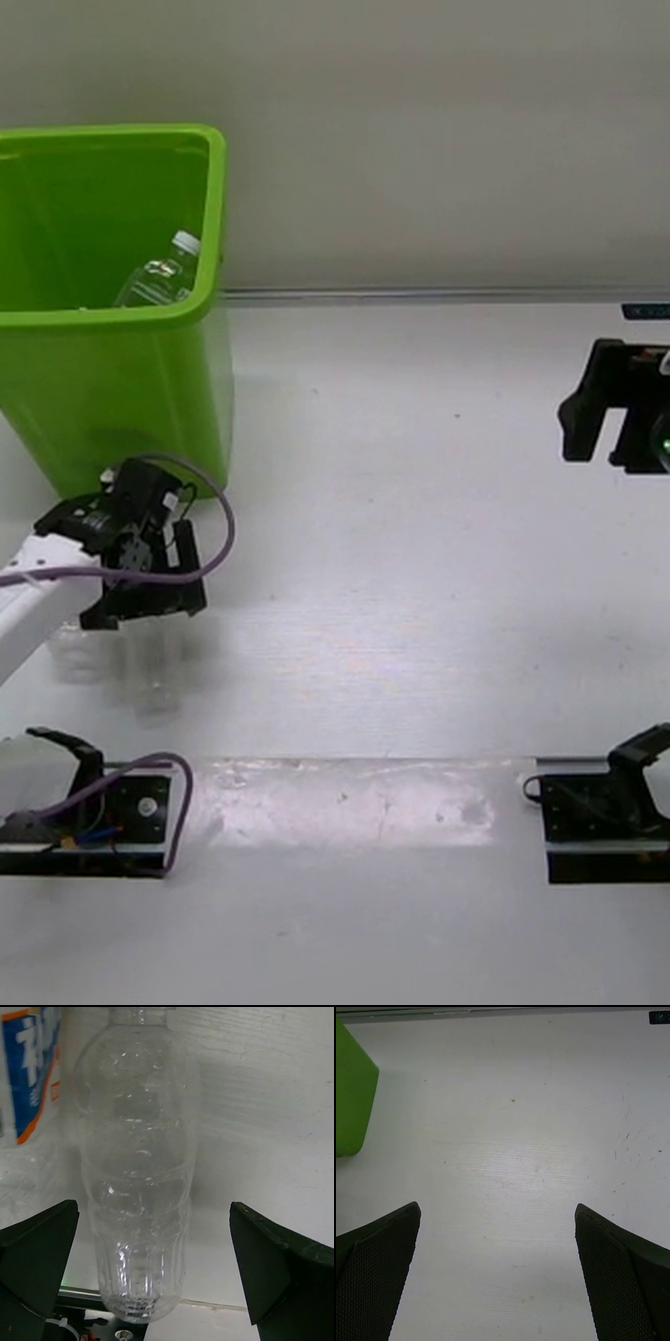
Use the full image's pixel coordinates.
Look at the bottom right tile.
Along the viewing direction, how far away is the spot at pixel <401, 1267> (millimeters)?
About 125 mm.

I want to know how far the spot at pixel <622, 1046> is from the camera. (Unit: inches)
Maybe 22.3 in.

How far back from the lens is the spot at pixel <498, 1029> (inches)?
Depth: 24.7 in.

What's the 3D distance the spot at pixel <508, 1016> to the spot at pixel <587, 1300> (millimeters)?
607 mm or so.

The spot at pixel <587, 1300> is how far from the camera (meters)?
Roughly 0.454 m from the viewpoint.

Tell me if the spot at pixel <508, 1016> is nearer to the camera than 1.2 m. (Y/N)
Y

